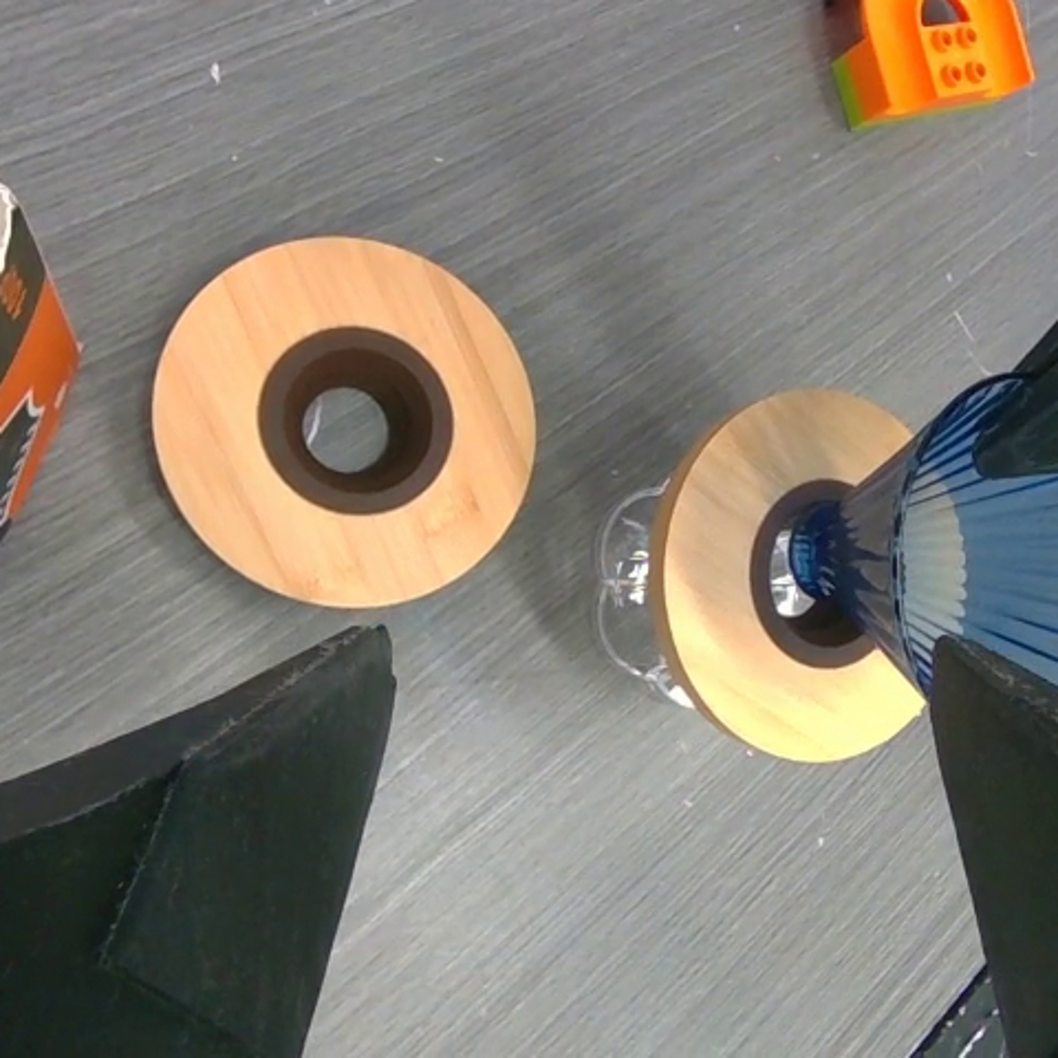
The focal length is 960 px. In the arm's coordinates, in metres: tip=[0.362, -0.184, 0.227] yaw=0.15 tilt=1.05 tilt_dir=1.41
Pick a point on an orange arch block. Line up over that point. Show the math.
Orange arch block: at (944, 65)
Going straight down, the gripper lands at: (389, 636)
Error right in the image ≈ 0.231 m
Error up in the image ≈ 0.258 m
Image right, in the arm's axes = (cos(yaw), sin(yaw)) = (cos(0.15), sin(0.15)) = (0.989, 0.149)
Image up, in the arm's axes = (-sin(yaw), cos(yaw)) = (-0.149, 0.989)
Move = error right × image right + error up × image up = 0.231 × (0.989, 0.149) + 0.258 × (-0.149, 0.989) = (0.190, 0.290) m
Target = tip + move = (0.362, -0.184) + (0.190, 0.290) = (0.552, 0.106) m
Length of the move = √(0.190² + 0.290²) = 0.347 m
Lined up before the move (within 0.02 m)? 0.347 ≥ 0.02, so no
